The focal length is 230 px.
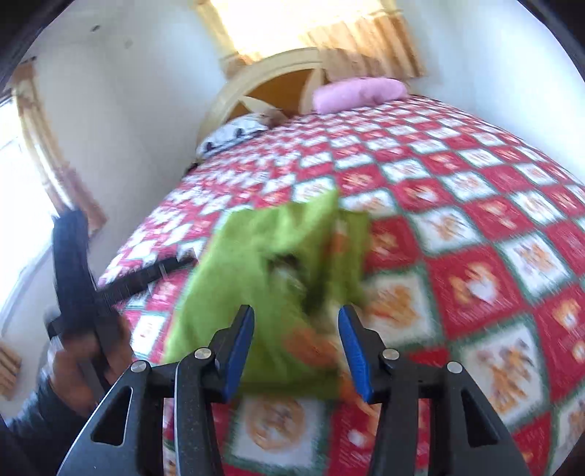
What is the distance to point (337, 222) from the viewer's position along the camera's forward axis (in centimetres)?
26.1

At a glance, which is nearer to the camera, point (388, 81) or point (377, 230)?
point (377, 230)

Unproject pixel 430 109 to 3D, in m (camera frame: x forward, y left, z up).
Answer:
(0.656, -0.554, 0.582)

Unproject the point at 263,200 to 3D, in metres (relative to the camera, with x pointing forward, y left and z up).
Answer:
(0.483, 0.070, 0.115)

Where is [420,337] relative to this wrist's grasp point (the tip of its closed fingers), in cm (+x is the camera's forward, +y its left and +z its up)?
(2.1, -9.9, -3.1)

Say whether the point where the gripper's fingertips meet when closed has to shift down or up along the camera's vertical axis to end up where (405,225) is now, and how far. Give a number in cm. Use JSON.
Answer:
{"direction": "up", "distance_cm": 7.1}

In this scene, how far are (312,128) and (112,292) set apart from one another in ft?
3.278

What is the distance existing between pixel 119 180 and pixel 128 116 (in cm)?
74.1

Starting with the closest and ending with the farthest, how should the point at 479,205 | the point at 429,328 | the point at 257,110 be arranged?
the point at 429,328, the point at 479,205, the point at 257,110

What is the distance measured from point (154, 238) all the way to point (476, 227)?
81.4cm

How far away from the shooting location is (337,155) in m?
0.530

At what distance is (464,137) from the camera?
39.1 centimetres

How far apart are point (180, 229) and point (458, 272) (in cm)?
61.5

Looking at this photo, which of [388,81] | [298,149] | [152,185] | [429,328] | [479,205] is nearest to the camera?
[429,328]

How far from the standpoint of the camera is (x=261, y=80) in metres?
1.313

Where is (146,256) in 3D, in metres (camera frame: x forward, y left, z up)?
(0.551, 0.429, -0.013)

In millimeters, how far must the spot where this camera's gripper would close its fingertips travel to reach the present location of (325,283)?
79

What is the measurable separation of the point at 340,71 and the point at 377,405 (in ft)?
5.842

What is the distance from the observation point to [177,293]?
0.354m

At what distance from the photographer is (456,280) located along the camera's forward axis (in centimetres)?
17.2

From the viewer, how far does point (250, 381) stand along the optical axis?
15.9 cm

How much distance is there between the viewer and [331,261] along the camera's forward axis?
0.716 ft

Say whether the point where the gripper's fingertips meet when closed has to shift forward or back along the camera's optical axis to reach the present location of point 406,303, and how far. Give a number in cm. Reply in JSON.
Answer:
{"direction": "forward", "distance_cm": 5.0}

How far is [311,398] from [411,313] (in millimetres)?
108

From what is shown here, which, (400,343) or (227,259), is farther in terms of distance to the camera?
(227,259)

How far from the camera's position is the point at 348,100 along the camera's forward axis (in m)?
0.974
